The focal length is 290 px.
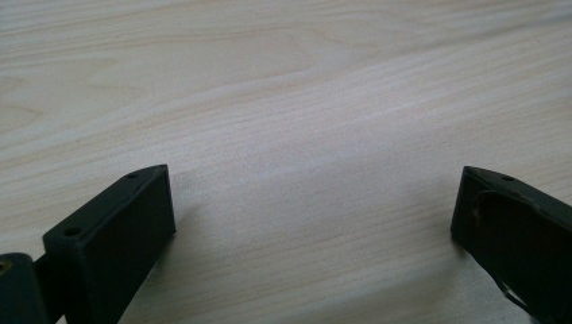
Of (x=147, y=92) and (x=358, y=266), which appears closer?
(x=358, y=266)

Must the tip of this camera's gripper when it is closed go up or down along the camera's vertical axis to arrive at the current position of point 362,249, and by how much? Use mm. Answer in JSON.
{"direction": "down", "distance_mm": 22}

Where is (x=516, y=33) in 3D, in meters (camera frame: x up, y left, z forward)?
(0.062, -0.110, 0.140)

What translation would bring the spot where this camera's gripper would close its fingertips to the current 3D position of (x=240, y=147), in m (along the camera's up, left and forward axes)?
(0.013, 0.027, 0.001)

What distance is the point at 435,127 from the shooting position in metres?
0.12

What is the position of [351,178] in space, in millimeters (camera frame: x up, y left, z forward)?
(-6, -24, 108)

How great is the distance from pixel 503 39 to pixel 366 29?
0.213 feet

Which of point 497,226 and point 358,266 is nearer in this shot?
point 497,226

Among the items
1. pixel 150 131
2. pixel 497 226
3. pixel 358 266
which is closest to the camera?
pixel 497 226

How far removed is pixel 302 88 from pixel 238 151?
0.04m

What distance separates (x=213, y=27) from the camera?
142 millimetres

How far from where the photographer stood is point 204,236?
0.10m

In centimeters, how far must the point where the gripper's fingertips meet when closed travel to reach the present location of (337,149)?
1.6

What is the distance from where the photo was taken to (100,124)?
0.12 m

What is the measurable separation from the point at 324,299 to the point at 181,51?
120mm

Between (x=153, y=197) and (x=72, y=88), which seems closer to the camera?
(x=153, y=197)

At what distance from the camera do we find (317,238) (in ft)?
0.33

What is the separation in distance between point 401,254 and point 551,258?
42mm

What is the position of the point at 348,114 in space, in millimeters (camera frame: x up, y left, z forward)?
(20, -26, 120)

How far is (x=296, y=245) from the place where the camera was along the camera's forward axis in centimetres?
9.9

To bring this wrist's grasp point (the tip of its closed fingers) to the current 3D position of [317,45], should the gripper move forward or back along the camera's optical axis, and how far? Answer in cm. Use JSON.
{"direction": "forward", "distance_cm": 2.3}

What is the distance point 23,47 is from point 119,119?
6.8cm

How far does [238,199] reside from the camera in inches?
4.16

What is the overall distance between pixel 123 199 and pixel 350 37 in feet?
0.39

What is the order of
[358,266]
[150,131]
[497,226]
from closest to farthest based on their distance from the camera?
[497,226] → [358,266] → [150,131]

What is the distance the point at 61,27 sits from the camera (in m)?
0.14

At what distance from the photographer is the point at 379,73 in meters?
0.13
